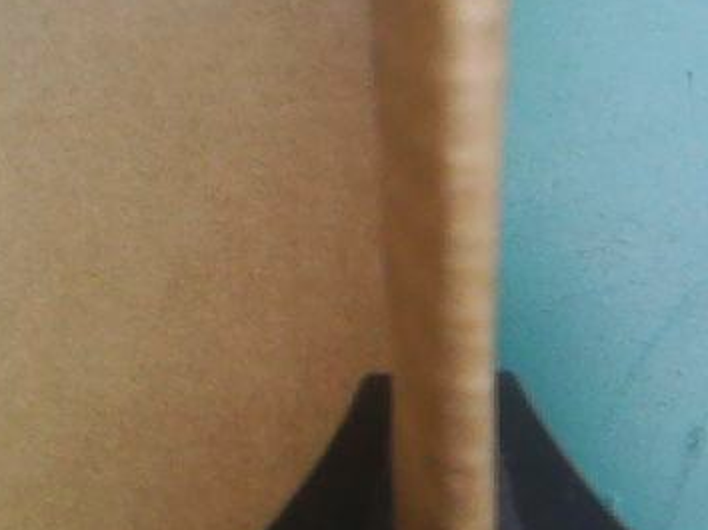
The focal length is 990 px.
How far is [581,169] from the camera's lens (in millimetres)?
396

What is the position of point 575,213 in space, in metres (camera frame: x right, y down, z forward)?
(0.089, -0.021, 0.393)

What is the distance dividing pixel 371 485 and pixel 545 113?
331 millimetres

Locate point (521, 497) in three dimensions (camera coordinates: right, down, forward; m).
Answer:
(0.015, 0.021, 0.091)

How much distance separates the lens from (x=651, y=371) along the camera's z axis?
0.37 m

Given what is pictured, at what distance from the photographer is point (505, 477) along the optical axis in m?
0.09

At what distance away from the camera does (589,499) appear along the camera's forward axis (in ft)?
0.29

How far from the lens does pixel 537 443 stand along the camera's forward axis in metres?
0.10

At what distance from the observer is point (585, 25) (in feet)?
1.34

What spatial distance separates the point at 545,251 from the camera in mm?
392

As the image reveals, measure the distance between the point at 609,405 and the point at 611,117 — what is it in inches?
4.59

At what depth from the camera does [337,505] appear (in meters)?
0.09

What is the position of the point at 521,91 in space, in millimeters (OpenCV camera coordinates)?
(70, -73, 408)

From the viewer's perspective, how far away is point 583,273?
0.39m

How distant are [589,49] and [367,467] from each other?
13.52 inches
